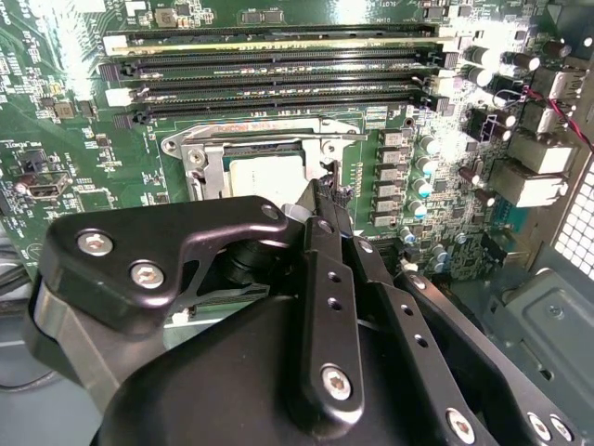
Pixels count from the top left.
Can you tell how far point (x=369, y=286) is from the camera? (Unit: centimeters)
approximately 10.6 centimeters
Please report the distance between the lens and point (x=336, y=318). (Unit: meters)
approximately 0.080 meters
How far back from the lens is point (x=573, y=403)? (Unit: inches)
approximately 6.9 inches
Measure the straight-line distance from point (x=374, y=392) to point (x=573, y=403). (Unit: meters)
approximately 0.165 meters
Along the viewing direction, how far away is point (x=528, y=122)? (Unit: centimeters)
approximately 20.0 centimeters
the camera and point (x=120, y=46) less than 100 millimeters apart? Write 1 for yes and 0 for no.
0
